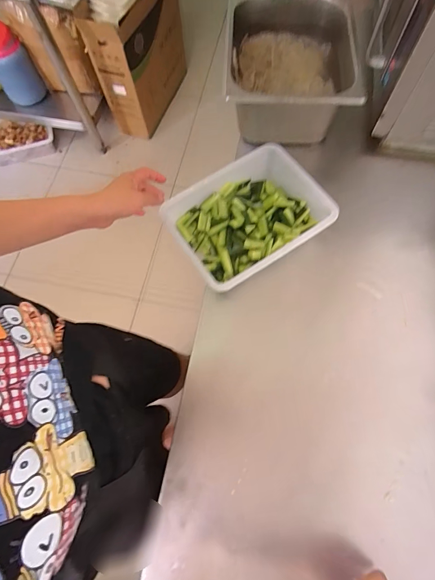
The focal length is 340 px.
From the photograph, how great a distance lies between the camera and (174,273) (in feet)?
4.693

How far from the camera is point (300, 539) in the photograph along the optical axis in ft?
1.711

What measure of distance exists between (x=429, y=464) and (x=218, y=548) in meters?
0.347

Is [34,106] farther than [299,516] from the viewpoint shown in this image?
Yes

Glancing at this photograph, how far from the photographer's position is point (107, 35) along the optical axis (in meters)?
1.306

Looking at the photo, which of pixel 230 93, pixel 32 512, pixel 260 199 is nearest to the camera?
pixel 32 512

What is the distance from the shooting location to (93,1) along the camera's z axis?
128.2 cm

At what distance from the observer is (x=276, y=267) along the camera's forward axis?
2.025 feet

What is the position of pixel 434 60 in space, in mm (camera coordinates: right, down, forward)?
(367, -390, 535)

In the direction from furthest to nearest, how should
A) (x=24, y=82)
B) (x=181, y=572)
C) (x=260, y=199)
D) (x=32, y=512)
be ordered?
(x=24, y=82) → (x=260, y=199) → (x=181, y=572) → (x=32, y=512)

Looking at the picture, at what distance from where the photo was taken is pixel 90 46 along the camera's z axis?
1385mm

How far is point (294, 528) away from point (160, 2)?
65.29 inches

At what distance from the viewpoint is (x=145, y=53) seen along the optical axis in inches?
52.83

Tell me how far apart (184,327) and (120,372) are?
0.982 metres

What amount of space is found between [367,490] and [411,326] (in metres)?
0.292

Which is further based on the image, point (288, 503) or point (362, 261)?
point (362, 261)

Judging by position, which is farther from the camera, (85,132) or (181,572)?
(85,132)

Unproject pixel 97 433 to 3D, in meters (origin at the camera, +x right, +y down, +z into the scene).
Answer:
(-0.124, 0.146, 0.366)

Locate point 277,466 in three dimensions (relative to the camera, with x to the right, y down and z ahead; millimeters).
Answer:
(95, 269, 538)

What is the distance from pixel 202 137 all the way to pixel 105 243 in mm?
810

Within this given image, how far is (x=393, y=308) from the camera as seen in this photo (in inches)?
24.70

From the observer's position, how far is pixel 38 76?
162.9 cm

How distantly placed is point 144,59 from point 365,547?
5.494ft
